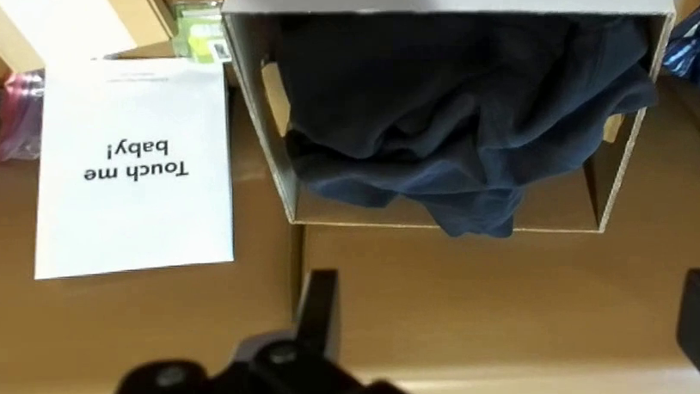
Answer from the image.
- the large black garment at (451, 105) est. width: 31.2 cm
- viewer distance to the large black garment at (451, 105): 55.0 cm
